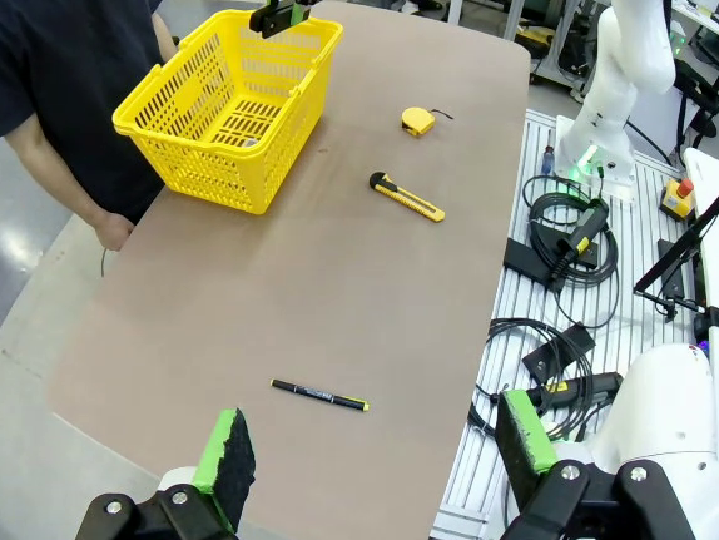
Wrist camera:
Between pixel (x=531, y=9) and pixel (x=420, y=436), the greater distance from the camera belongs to pixel (x=531, y=9).
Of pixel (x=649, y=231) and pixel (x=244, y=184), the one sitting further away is pixel (x=649, y=231).
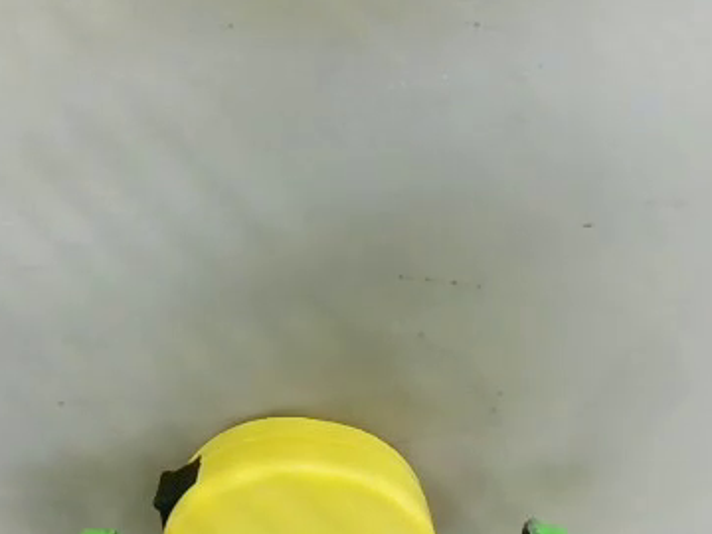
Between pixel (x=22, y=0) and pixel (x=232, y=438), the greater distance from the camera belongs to pixel (x=232, y=438).
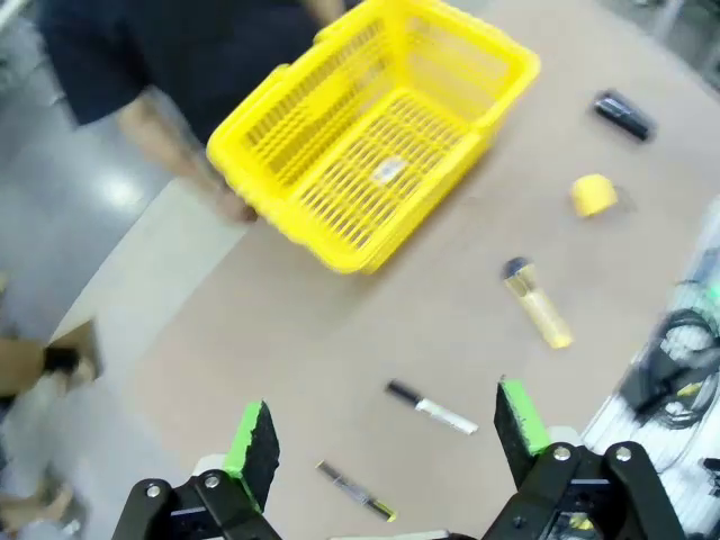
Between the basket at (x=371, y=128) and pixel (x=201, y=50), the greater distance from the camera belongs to the basket at (x=371, y=128).
